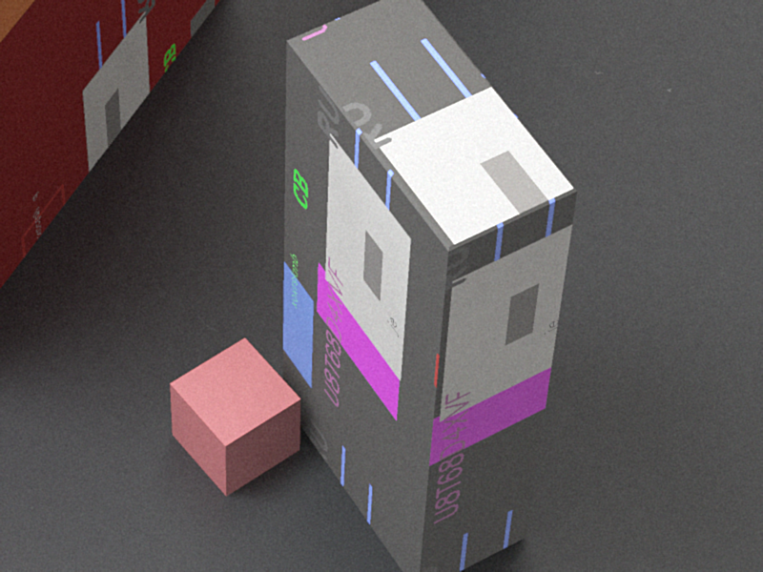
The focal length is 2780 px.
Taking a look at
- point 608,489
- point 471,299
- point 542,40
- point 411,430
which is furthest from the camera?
point 542,40

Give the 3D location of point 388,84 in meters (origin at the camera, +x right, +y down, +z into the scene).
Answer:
(0.002, -0.055, 0.762)

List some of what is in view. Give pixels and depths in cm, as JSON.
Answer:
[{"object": "box", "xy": [419, 282], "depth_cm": 75.8}]

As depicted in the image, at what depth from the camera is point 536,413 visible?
2.712ft

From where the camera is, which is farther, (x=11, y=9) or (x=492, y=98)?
(x=11, y=9)

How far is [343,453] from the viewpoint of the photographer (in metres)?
0.88

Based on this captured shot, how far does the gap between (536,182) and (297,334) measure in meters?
0.15

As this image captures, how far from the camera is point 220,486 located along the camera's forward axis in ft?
2.93

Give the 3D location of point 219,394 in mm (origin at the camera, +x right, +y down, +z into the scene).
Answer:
(-51, 34, 881)

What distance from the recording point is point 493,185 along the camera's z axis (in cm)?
74.2

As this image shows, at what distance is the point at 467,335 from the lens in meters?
0.77

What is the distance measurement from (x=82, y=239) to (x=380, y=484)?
0.16 m

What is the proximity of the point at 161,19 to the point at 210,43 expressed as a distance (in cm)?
3.7

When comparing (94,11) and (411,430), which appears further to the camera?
(94,11)

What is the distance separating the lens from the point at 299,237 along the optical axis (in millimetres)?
831

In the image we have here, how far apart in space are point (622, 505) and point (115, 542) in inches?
6.40

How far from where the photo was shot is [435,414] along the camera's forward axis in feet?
2.60

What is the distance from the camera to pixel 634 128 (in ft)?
3.25
